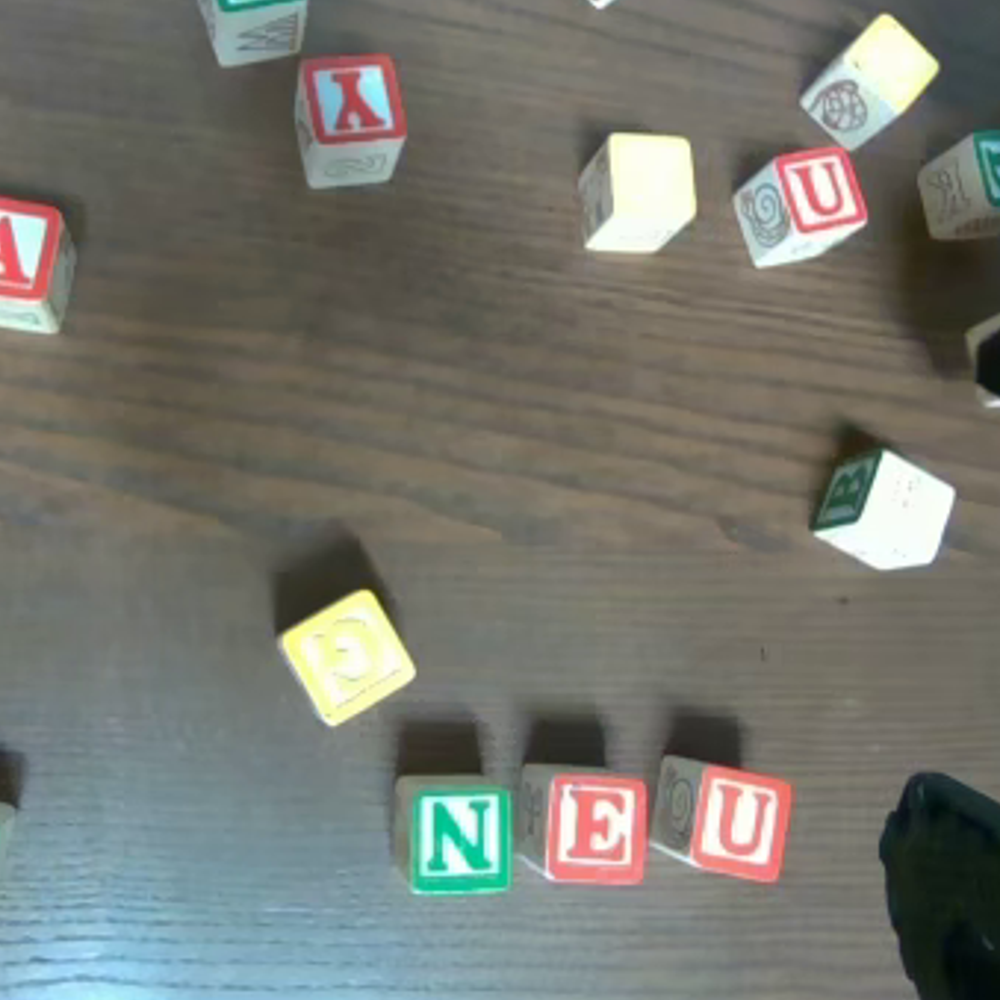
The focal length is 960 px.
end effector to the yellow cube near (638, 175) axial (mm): 265
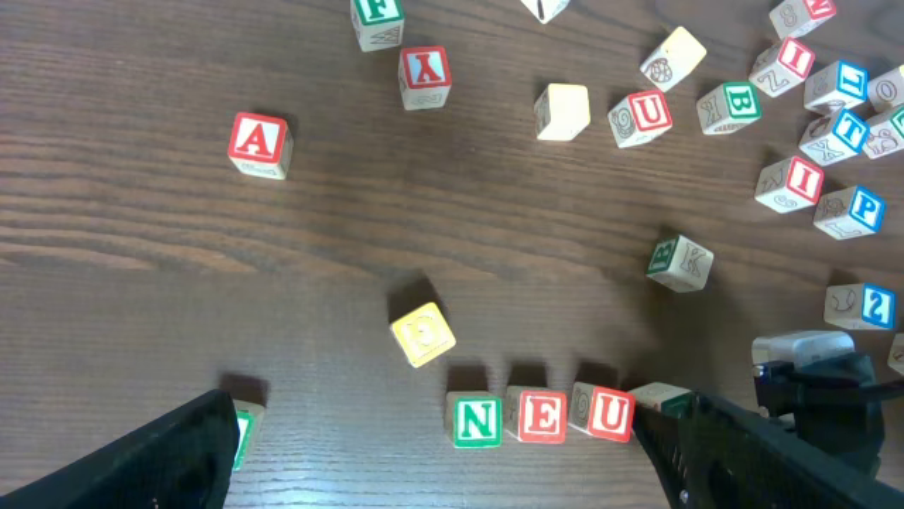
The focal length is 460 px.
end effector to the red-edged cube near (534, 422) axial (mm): 138
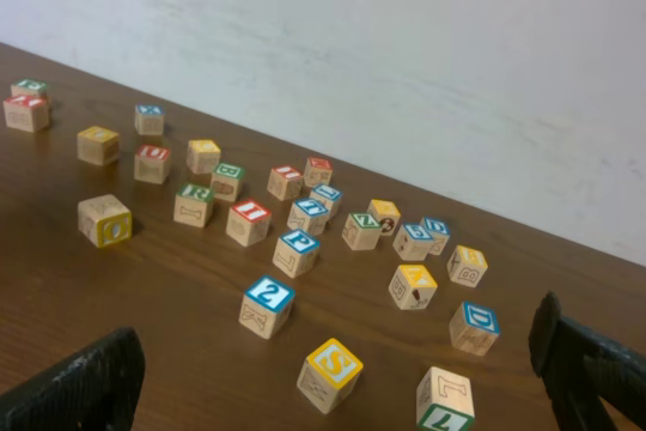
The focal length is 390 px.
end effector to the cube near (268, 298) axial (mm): 163
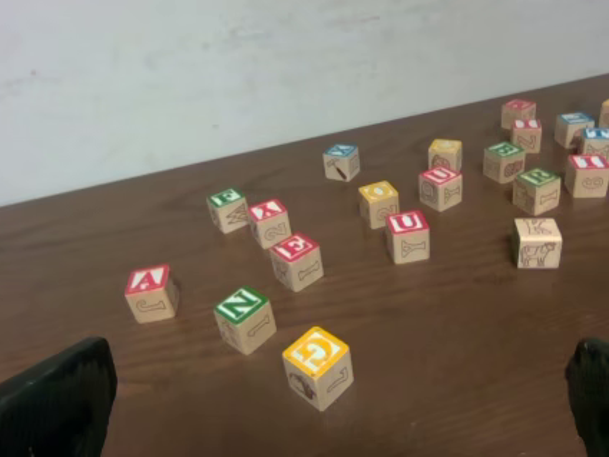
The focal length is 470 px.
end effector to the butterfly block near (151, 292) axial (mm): 208
